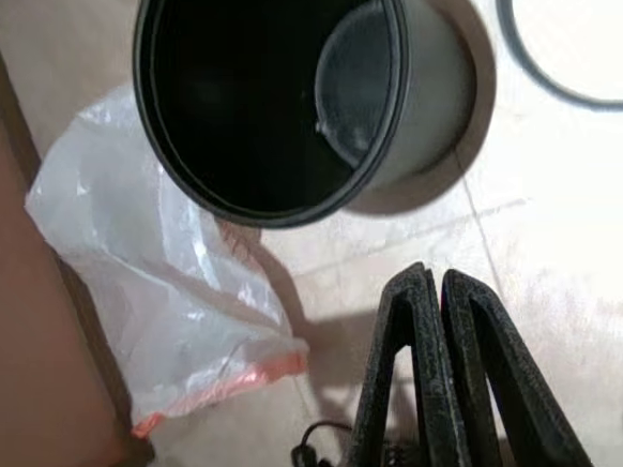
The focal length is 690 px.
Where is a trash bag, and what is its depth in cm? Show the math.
Position in the image: (187, 304)
Edges: (85, 109), (224, 398)
Size in pixels = √((224 − 85)² + (398 − 109)²) = 321 px
Real size ≈ 36.0 cm
Depth = focal length × real size ÷ size in pixels = 690 × 36.0 ÷ 321 = 77.4 cm
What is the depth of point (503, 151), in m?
0.74
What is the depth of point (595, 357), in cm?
75.6
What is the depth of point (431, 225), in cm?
79.7
